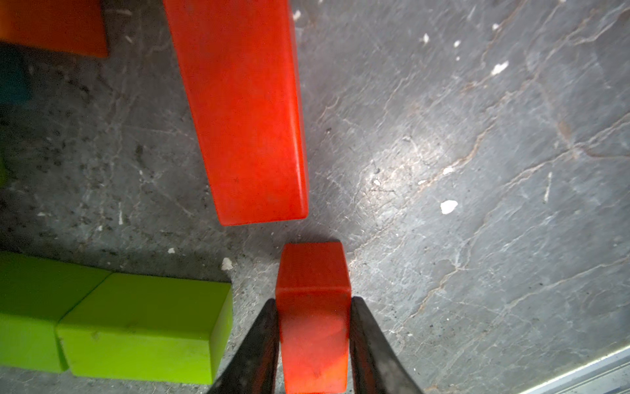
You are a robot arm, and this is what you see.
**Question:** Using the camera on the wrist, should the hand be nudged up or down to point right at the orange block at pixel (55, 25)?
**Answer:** up

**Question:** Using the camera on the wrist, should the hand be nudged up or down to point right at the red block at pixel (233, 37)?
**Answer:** up

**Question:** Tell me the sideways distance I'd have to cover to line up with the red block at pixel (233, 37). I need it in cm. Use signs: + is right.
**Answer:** -2.0

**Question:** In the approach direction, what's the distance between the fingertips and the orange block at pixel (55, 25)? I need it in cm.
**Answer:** 1.3

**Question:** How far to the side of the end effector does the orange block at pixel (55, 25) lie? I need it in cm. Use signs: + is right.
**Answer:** -7.3

